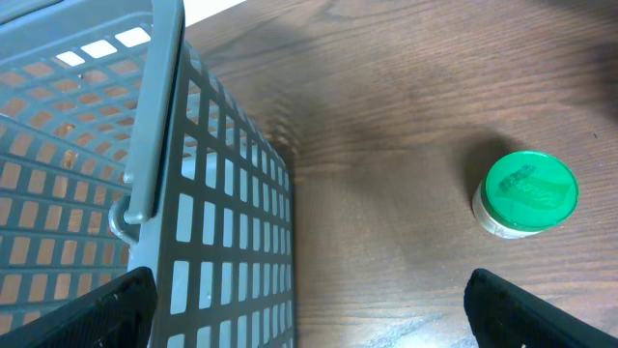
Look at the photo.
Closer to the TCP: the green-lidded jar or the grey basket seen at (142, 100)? the grey basket
